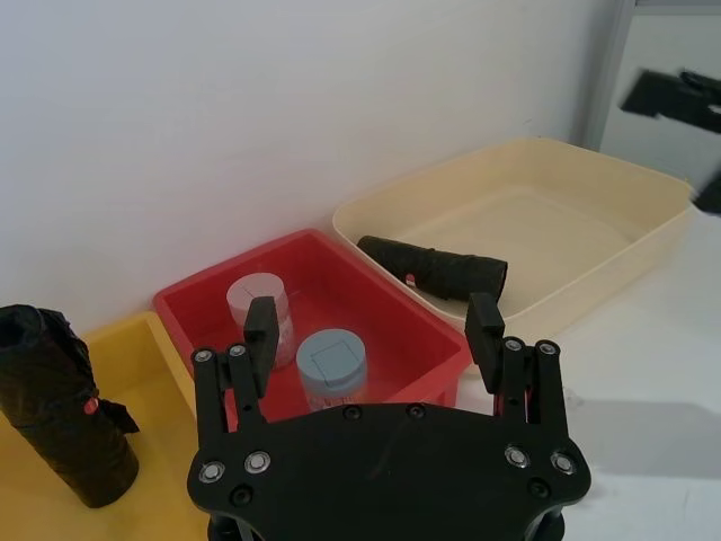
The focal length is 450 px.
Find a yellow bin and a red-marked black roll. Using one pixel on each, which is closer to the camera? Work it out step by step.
Yellow bin: pixel (133, 355), depth ≈ 40.0 cm
Red-marked black roll: pixel (446, 275), depth ≈ 46.0 cm
Compare the depths: 40.0 < 46.0
Closer: yellow bin
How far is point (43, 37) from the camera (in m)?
0.29
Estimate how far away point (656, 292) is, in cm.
47.0
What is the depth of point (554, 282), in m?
0.49
